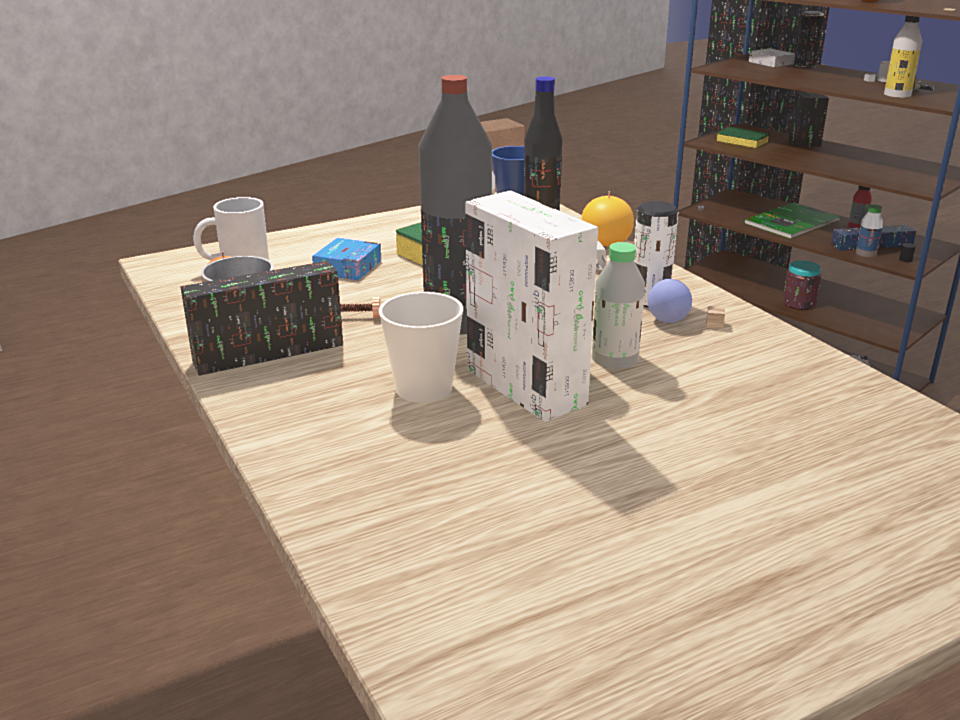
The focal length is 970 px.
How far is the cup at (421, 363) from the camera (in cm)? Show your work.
Actual size: about 12.7 cm
Edge pixels: (421, 292), (421, 402)
Size in the image = 402 - 292 = 110 px
Depth = focal length * actual size / size in the image = 970 * 12.7 / 110 = 112.0 cm
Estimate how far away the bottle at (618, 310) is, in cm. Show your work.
Actual size: about 15.0 cm
Edge pixels: (614, 368), (623, 242)
Size in the image = sqrt((623 - 614)^2 + (368 - 242)^2) = 126 px
Depth = focal length * actual size / size in the image = 970 * 15.0 / 126 = 115.5 cm
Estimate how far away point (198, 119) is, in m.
4.025
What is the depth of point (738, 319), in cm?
126.6
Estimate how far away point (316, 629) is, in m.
1.802
